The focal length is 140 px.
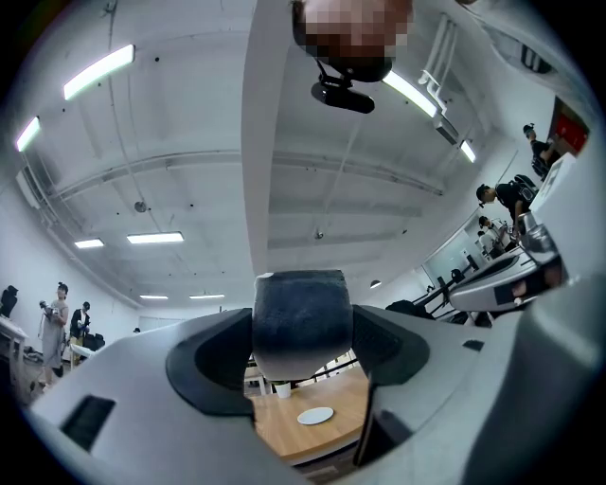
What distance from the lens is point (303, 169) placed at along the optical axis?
232.9 centimetres

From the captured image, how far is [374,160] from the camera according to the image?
245.1 centimetres

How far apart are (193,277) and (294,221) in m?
4.391

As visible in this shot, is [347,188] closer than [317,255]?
Yes

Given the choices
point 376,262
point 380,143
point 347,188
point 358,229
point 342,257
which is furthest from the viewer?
point 376,262

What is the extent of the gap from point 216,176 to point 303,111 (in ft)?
5.930

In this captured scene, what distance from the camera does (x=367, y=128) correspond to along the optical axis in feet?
6.381

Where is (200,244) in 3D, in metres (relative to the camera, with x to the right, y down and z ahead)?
(-2.840, 0.104, 3.434)

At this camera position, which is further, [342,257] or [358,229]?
[342,257]

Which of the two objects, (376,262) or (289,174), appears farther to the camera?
(376,262)

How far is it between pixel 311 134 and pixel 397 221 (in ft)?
14.581

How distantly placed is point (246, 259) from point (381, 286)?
7276 mm

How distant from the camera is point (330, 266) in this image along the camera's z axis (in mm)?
6085

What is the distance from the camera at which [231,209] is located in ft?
9.494

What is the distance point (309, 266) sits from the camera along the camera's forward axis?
5.623 m

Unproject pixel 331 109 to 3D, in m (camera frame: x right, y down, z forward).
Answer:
(0.411, -1.931, 1.638)

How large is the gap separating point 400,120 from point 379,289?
8091 mm

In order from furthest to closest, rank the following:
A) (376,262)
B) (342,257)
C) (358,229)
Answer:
1. (376,262)
2. (342,257)
3. (358,229)

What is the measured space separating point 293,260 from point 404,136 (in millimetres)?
4651

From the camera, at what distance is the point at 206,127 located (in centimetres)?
142.4

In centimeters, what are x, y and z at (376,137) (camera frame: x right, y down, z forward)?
(131.3, -187.4, 210.0)

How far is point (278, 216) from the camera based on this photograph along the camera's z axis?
3.196 m

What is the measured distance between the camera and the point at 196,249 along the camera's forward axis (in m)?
3.529
